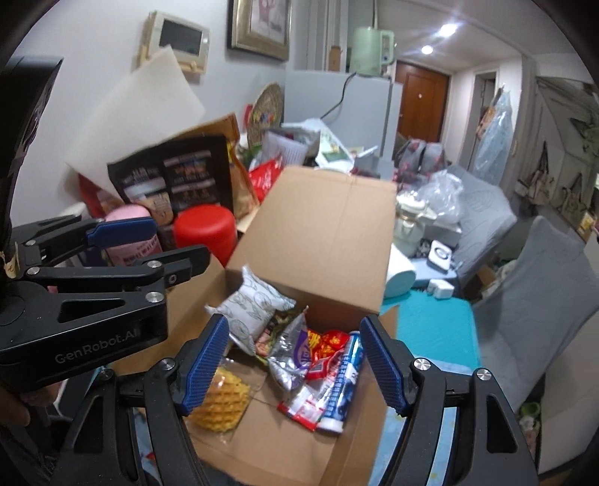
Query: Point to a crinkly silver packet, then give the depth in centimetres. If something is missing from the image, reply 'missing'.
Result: 290,354, 25.9 cm
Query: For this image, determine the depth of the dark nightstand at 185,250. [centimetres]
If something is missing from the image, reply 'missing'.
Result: missing
